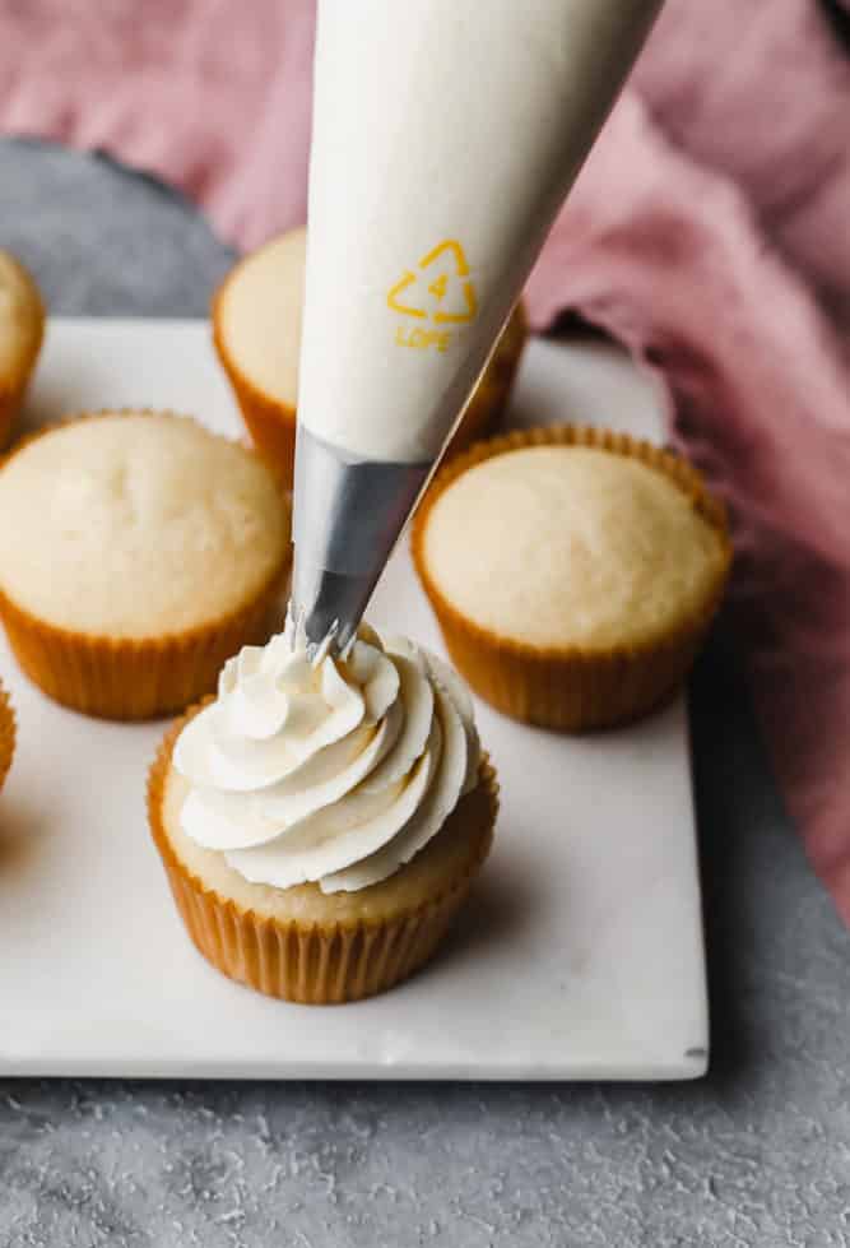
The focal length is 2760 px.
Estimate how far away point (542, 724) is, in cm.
64.7
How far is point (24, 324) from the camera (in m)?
0.697
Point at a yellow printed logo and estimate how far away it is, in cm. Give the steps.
Pixel: (433, 297)
Opposite edges: (412, 347), (458, 242)
Apparent size = √((458 - 412)² + (347 - 242)²) = 115 px
True size ≈ 2.0 cm
Depth = focal length × true size / apparent size = 2760 × 2.0 / 115 = 48.0 cm
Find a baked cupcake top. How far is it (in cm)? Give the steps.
Pixel: (572, 547)
Opposite edges: (422, 532), (725, 562)
Apparent size = √((725 - 422)² + (562 - 532)²) = 304 px
True size ≈ 7.1 cm
Depth = focal length × true size / apparent size = 2760 × 7.1 / 304 = 64.5 cm
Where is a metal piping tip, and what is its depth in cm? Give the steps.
Pixel: (343, 534)
Opposite edges: (317, 649), (358, 460)
Apparent size = √((358 - 317)² + (649 - 460)²) = 193 px
True size ≈ 3.6 cm
Depth = focal length × true size / apparent size = 2760 × 3.6 / 193 = 51.5 cm
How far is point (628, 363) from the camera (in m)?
0.745
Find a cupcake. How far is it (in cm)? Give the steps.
Pixel: (324, 817)
Opposite edges: (258, 988), (390, 641)
Apparent size = √((390 - 258)² + (988 - 641)²) = 371 px
True size ≈ 7.6 cm
Depth = focal length × true size / apparent size = 2760 × 7.6 / 371 = 56.5 cm
